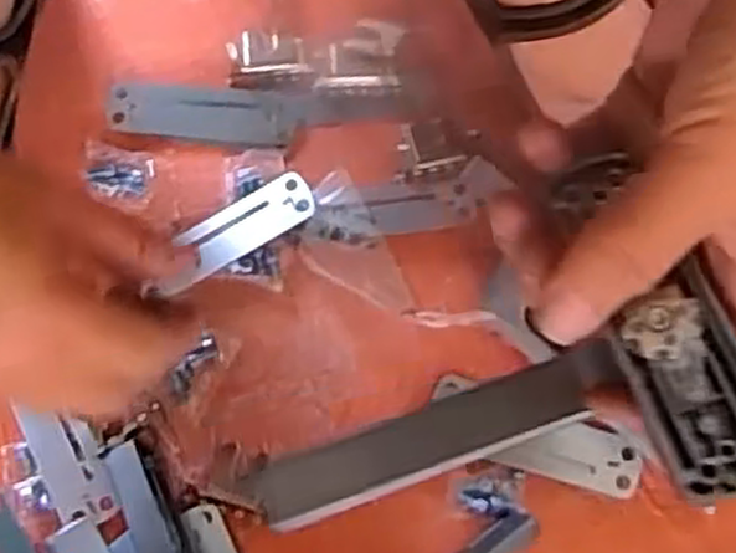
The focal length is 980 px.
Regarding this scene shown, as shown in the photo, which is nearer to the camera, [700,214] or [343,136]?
[700,214]

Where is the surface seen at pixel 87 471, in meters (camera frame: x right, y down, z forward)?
(-0.127, 0.088, 0.449)

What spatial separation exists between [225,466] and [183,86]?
0.196m

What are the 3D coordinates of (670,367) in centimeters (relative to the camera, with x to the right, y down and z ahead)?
(8.2, 2.5, 27.2)

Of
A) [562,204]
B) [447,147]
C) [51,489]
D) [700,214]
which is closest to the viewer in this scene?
[700,214]

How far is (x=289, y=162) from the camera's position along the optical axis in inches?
19.49

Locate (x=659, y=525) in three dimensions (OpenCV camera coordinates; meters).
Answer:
(0.131, 0.111, 0.453)

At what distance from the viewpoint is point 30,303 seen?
1.003 ft

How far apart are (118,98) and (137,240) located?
0.591ft

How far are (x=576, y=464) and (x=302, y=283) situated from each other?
6.02 inches

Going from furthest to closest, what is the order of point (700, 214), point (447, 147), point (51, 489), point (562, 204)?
point (447, 147)
point (51, 489)
point (562, 204)
point (700, 214)

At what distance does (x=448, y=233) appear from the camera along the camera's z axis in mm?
483

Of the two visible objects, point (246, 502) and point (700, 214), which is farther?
point (246, 502)

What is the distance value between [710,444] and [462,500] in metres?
0.201

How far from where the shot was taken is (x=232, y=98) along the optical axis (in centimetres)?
50.5

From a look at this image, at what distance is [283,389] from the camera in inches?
18.29

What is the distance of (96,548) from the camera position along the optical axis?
40.0cm

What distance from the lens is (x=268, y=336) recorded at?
47.2 cm

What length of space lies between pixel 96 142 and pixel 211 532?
0.200 m

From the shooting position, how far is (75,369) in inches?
12.77

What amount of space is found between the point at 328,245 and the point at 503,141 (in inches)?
4.60

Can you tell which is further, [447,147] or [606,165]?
[447,147]

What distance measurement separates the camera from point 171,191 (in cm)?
49.1
